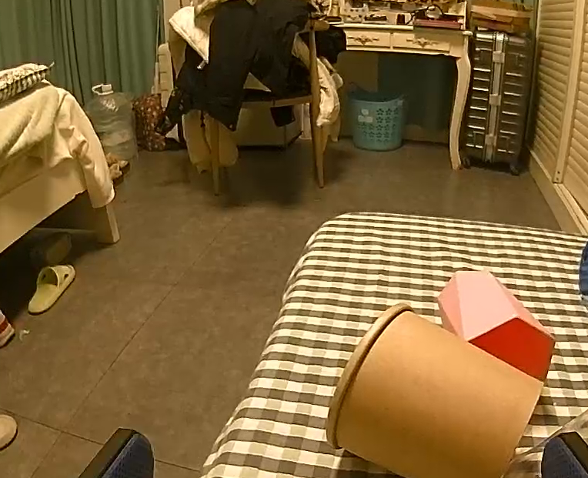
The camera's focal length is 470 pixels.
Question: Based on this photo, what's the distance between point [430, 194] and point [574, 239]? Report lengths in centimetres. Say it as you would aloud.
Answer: one hundred fifty-one centimetres

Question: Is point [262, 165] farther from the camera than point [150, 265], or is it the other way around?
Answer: point [262, 165]

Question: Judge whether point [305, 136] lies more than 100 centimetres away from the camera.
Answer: yes

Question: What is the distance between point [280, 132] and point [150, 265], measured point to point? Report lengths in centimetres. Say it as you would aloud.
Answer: one hundred twenty centimetres

